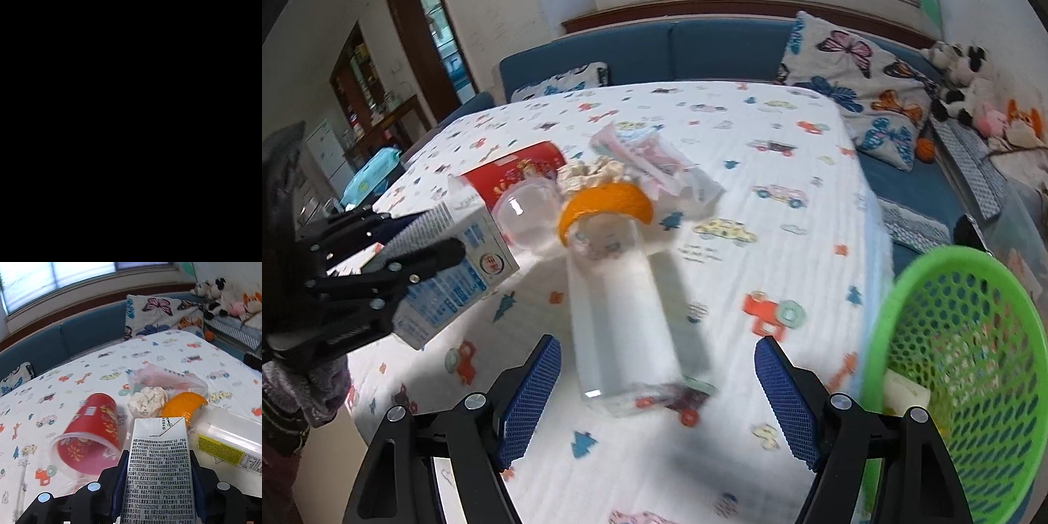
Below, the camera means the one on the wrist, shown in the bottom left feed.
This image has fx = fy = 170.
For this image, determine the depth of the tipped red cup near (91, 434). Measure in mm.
Approximately 161 millimeters.
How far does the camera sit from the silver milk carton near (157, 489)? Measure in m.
About 0.082 meters.
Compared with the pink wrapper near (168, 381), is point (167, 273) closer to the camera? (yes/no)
No.
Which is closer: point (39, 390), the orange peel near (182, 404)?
The nearer one is the orange peel near (182, 404).
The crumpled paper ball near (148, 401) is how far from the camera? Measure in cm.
Its depth is about 23.3 centimeters.
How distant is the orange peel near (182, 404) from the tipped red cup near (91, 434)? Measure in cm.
I get 11.8 centimeters.
